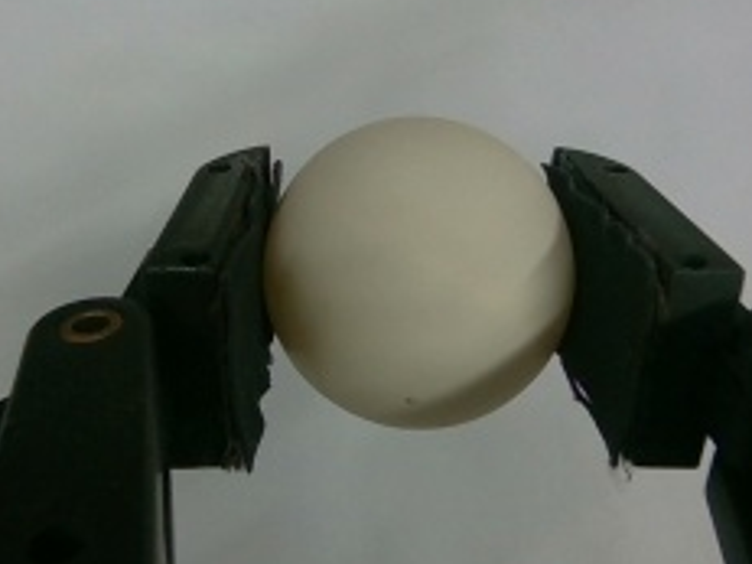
### Any idea how wide the white ball is? In cm, please. Format: JSON
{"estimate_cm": 3.8}

### Find the depth of the white ball. In cm, please. Format: JSON
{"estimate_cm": 7.9}

